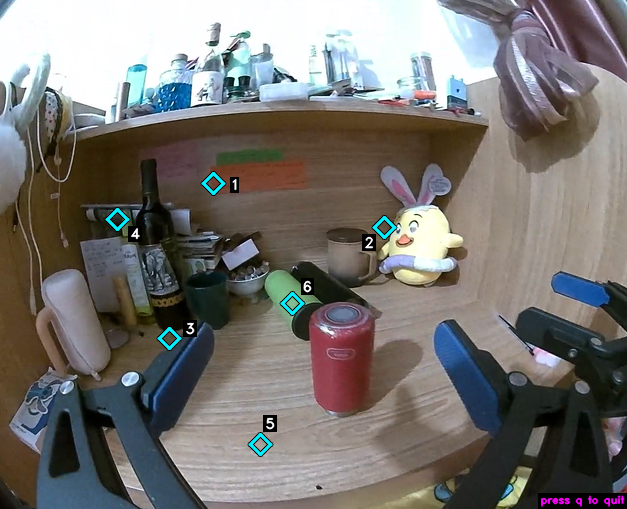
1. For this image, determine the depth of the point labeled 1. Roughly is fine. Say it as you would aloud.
Fifty-four centimetres
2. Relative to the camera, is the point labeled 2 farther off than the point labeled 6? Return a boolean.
True
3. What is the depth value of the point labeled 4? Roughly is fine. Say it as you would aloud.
Thirty-nine centimetres
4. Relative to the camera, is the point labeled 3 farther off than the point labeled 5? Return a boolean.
True
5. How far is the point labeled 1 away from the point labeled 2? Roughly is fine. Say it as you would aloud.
Forty-two centimetres
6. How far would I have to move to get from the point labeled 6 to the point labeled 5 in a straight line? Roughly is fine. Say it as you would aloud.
Twenty-two centimetres
